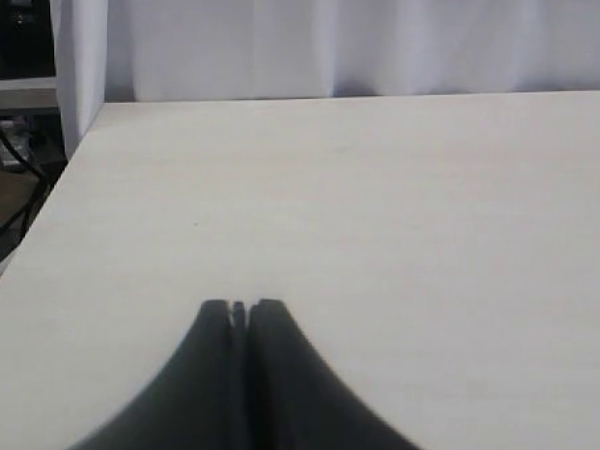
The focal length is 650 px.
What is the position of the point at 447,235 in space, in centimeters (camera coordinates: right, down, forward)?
(10.5, 0.7, 47.6)

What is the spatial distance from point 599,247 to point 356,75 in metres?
0.30

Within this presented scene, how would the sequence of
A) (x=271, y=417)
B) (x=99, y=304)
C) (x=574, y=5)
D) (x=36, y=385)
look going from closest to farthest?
1. (x=271, y=417)
2. (x=36, y=385)
3. (x=99, y=304)
4. (x=574, y=5)

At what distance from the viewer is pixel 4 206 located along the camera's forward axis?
53.64 inches

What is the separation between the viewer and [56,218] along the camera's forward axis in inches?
19.72

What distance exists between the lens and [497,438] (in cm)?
33.5

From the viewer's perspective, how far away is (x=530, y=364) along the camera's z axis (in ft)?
1.23

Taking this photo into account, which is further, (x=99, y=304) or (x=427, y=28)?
(x=427, y=28)

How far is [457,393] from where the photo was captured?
358 mm

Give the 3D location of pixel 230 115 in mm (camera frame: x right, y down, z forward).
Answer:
(-70, -111, 651)

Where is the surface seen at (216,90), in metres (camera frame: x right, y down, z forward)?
(-0.088, -0.141, 0.671)

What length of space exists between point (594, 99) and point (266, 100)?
1.055ft

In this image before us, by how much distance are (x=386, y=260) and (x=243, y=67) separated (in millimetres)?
296

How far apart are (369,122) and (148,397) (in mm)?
571

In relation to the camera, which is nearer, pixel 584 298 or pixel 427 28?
pixel 584 298

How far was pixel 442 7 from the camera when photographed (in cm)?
63.1

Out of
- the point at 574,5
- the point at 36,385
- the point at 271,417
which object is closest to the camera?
the point at 271,417

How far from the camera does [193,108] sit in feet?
2.18

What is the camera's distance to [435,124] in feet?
2.05

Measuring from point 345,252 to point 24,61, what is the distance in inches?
20.33

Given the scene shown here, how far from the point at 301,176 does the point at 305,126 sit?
0.09 m

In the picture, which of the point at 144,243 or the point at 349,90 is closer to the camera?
the point at 144,243

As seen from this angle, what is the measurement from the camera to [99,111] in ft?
2.18
